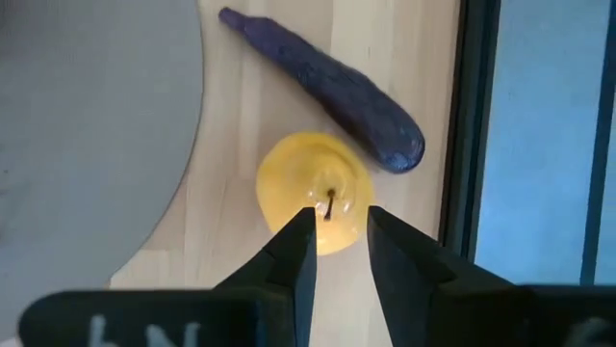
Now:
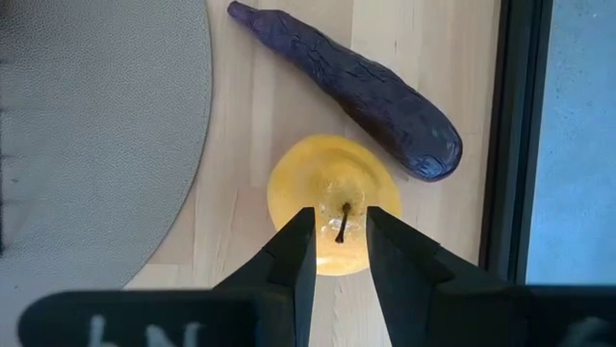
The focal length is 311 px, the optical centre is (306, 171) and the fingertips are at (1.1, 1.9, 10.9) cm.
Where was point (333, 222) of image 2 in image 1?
[319, 206]
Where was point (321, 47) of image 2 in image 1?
[306, 53]
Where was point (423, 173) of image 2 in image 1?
[392, 166]
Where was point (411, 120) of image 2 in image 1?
[383, 120]
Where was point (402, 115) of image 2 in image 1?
[375, 115]
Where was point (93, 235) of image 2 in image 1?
[87, 226]
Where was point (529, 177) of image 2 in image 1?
[479, 171]
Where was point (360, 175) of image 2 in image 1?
[341, 167]
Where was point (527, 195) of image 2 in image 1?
[478, 185]
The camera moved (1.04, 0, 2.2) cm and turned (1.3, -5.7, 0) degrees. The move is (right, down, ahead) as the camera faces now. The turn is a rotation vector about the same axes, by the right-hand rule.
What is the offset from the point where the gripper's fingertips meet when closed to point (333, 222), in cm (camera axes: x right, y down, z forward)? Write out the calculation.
In image 1: (319, 206)
Lens distortion: small
Without the rotation = (319, 206) rotated by (-1.3, 5.7, 0) degrees = (350, 214)
Shift in x = 350 - 333 = 17 px
Pixels from centre = 350 - 306 = 44 px
Depth = (focal length × move right - pixels from centre × move ahead) / shift = (311 × 1.04 - 44 × 2.2) / 17 = (323.44 - 96.8) / 17 = 226.64 / 17 = 13.3 cm
Right of the camera = (x - centre x) × depth / focal length = (333 - 306) × 13.3 / 311 = 1.2 cm
Down from the camera = (y - centre y) × depth / focal length = (222 - 171) × 13.3 / 311 = 2.2 cm
From the fingertips = (right, down, depth) - fingertips = (1.2, 2.2, 13.3) - (1.1, 1.9, 10.9) = (0.1, 0.3, 2.4) cm
Between the fingers? no
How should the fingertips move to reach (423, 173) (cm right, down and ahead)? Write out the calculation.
In image 1: (392, 166)
Lens distortion: small
Without the rotation = (392, 166) rotated by (-1.3, 5.7, 0) degrees = (426, 173)
Shift in x = 426 - 423 = 3 px, too small to triangulate
Depth by eye ≈ 18.1 cm
Right of the camera = (x - centre x) × depth / focal length = (423 - 306) × 18.1 / 311 = 6.8 cm
Down from the camera = (y - centre y) × depth / focal length = (173 - 171) × 18.1 / 311 = 0.1 cm
From the fingertips = (right, down, depth) - fingertips = (6.8, 0.1, 18.1) - (1.1, 1.9, 10.9) = (5.7, -1.8, 7.2) cm
Between the fingers? no
